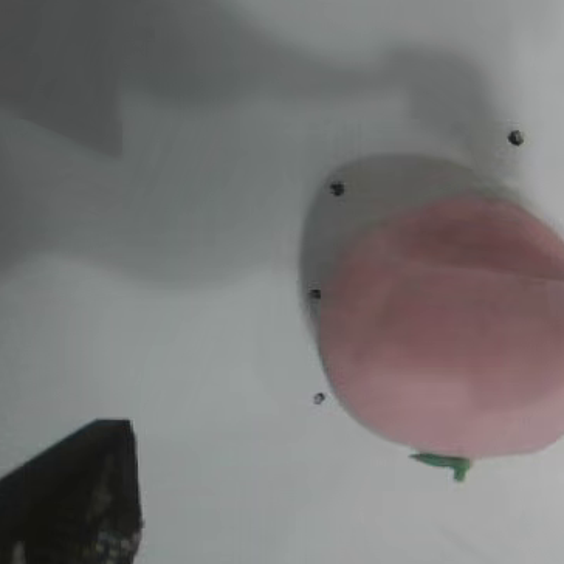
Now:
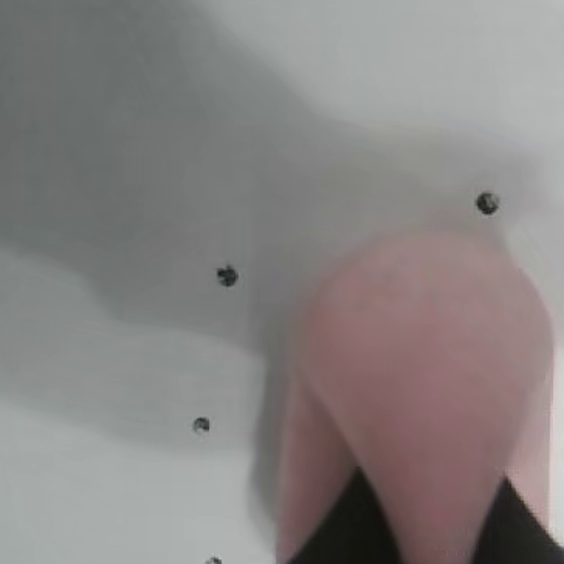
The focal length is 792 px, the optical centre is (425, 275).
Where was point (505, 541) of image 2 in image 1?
on the gripper
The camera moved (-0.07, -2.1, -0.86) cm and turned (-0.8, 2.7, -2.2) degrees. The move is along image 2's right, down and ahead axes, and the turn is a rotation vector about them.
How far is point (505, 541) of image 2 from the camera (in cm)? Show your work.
Same point in image 1: it moves with the camera, so can't triangulate
Depth ≈ 8.6 cm
